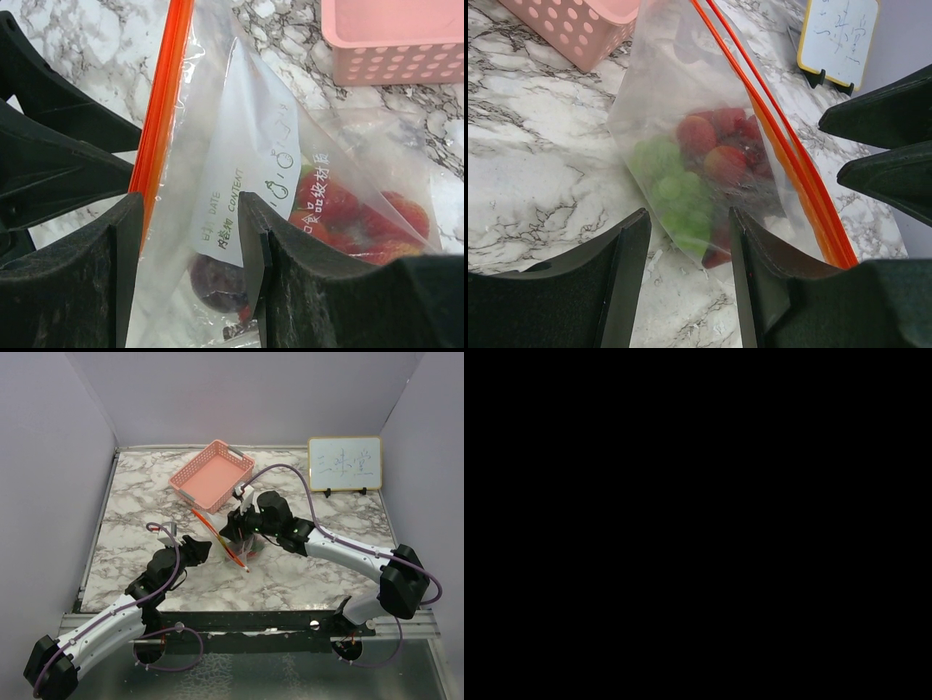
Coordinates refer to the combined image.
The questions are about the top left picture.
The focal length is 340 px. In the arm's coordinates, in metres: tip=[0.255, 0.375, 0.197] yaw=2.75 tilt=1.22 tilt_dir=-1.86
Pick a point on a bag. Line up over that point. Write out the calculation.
Bag: at (221, 119)
Going straight down, the gripper lands at: (212, 212)
Error right in the image ≈ 0.012 m
Error up in the image ≈ 0.045 m
Image right, in the arm's axes = (cos(yaw), sin(yaw)) = (cos(2.75), sin(2.75)) = (-0.924, 0.382)
Image up, in the arm's axes = (-sin(yaw), cos(yaw)) = (-0.382, -0.924)
Move = error right × image right + error up × image up = 0.012 × (-0.924, 0.382) + 0.045 × (-0.382, -0.924) = (-0.028, -0.037) m
New position = tip + move = (0.255, 0.375) + (-0.028, -0.037) = (0.227, 0.338) m
Distance to move = √((-0.028)² + (-0.037)²) = 0.046 m
Already lined up (within 0.02 m)? 0.046 ≥ 0.02, so no
